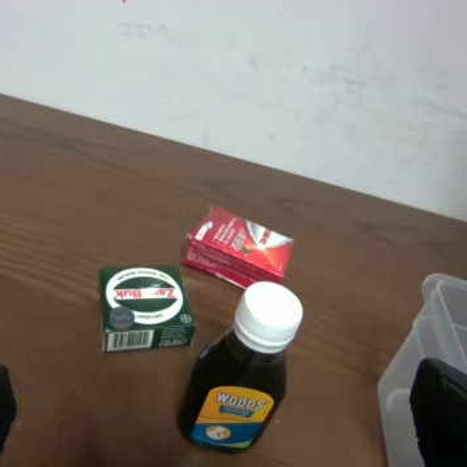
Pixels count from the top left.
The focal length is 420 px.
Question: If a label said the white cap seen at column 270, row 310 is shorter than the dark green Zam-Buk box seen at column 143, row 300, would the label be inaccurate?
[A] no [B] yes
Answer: [A]

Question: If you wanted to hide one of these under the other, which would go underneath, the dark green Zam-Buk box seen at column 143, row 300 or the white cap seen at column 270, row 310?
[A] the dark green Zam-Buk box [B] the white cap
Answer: [B]

